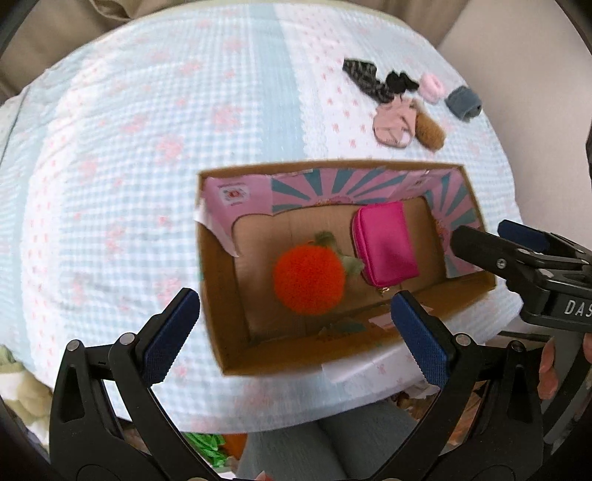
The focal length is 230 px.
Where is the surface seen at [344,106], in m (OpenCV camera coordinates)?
(0.084, -0.209, 0.350)

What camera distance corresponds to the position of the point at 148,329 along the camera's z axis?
0.230 ft

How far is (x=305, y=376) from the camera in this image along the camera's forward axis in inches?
9.35

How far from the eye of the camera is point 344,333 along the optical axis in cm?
20.3

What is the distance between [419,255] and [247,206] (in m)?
0.24

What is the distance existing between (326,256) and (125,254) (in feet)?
0.85

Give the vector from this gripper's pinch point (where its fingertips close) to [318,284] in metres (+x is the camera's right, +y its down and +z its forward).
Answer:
(0.022, 0.020, 0.082)

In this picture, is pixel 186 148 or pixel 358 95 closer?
pixel 186 148

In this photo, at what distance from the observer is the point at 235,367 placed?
0.501 feet

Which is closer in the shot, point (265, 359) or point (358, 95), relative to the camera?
point (265, 359)

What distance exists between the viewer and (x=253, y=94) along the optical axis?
1.076ft

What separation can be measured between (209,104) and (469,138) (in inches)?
21.75

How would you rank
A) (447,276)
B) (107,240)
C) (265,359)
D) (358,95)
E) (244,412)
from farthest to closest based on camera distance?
(358,95) > (447,276) > (107,240) > (244,412) > (265,359)

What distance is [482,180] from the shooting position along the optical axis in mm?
363

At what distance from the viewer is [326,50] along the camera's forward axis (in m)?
0.38

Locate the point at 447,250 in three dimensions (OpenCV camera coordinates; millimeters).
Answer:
(222, 34, 279)

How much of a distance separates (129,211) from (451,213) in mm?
450

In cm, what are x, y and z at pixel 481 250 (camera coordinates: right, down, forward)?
(9.6, 1.2, 8.8)

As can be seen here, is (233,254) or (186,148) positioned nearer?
(233,254)

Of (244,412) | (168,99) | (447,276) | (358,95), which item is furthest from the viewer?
(358,95)

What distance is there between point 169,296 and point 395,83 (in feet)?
1.77

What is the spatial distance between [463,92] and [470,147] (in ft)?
0.43

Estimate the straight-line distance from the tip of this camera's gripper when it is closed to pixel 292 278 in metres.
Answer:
0.08

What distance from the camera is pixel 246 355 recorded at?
18.1 centimetres

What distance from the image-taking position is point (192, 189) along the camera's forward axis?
278mm

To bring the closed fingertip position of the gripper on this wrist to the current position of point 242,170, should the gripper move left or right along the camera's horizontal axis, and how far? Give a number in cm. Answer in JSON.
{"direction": "left", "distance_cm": 4.8}

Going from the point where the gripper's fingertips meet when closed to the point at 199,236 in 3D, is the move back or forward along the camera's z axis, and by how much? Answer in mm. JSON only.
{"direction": "forward", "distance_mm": 41}
